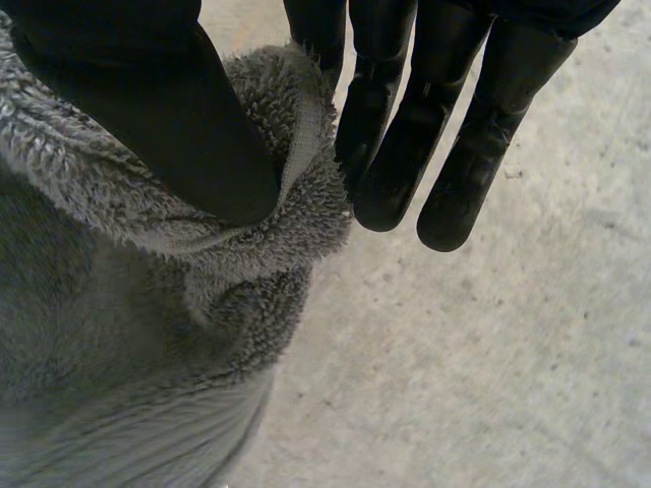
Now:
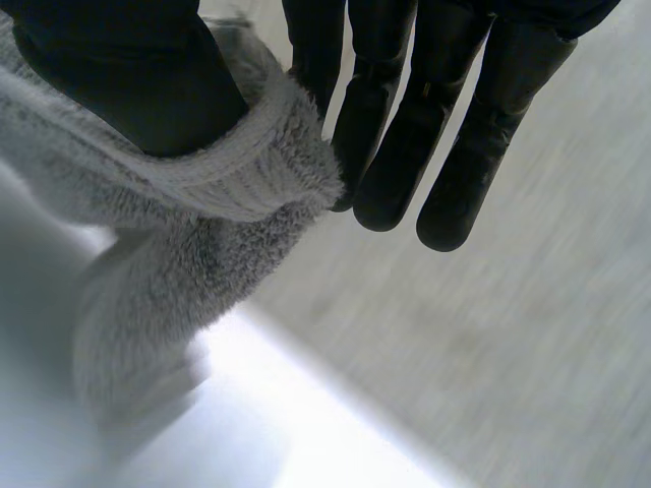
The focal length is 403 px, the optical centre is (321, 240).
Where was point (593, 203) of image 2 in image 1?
[635, 369]
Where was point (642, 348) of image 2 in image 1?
out of view
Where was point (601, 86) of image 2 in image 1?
[616, 244]
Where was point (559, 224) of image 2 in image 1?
[601, 393]
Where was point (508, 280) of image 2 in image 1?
[553, 461]
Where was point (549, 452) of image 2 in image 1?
out of view
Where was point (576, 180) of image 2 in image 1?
[609, 343]
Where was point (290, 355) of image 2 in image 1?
out of view
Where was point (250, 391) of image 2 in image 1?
out of view
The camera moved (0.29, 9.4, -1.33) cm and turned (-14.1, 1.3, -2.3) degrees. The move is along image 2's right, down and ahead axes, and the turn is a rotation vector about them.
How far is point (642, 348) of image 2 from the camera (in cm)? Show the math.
Same point in image 1: out of view, so can't triangulate
Depth by eye ≈ 49.7 cm
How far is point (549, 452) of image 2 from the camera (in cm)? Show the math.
Same point in image 1: out of view, so can't triangulate
Depth by eye ≈ 51.4 cm
